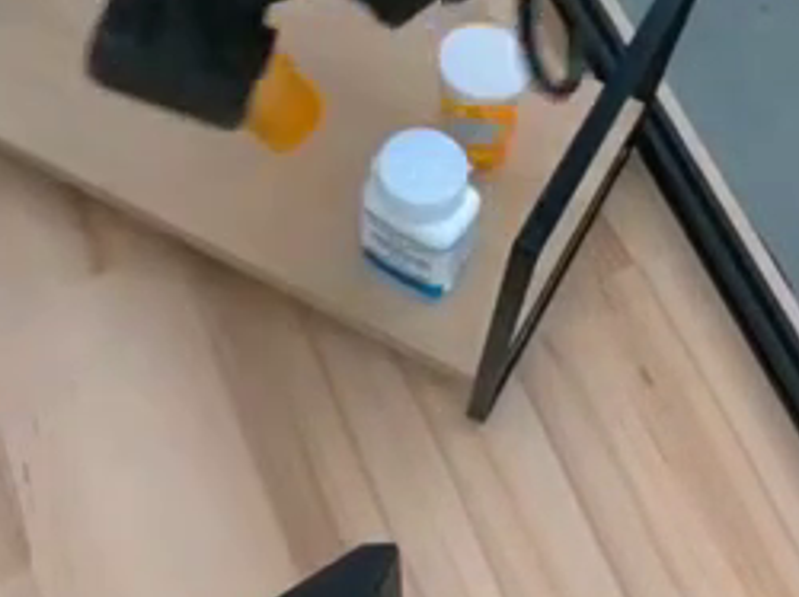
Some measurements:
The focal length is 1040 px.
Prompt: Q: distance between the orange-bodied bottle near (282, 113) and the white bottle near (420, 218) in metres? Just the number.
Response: 0.112

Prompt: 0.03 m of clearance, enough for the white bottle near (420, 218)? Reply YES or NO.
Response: NO

